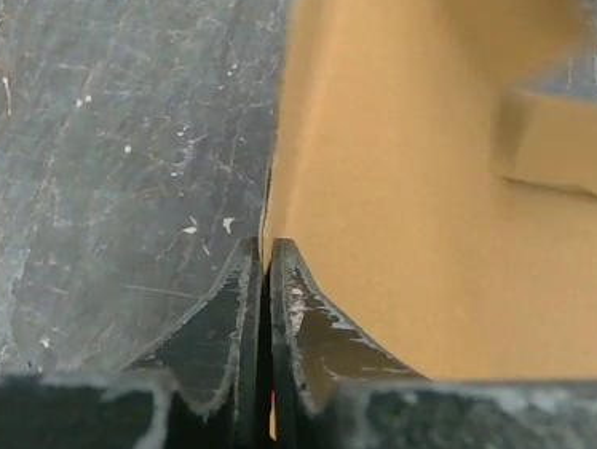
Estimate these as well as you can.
Query: Where along the depth axis is the surface at <510, 352>, counting from the camera? Reply in plain English.
Result: Approximately 39.4 centimeters.
Query: Where along the depth axis is the surface at <136, 227>, counting from the camera? Reply in plain English.
Result: Approximately 40.5 centimeters.
Query: Where along the depth axis is the surface at <26, 139>, counting from the camera? Reply in plain English.
Result: Approximately 42.2 centimeters.
Query: Where along the depth axis is the surface at <82, 411>, counting from the camera? Reply in plain English.
Result: Approximately 3.3 centimeters.
Query: Where along the depth axis is the surface at <262, 307>, counting from the camera? Reply in plain English.
Result: Approximately 10.5 centimeters.
Query: Where along the depth axis is the surface at <47, 339>, counting from the camera? Reply in plain English.
Result: Approximately 37.6 centimeters.
Query: Give me the range from the camera to the surface at <253, 195>. Reply in plain English.
Result: Depth: 41.8 centimeters.
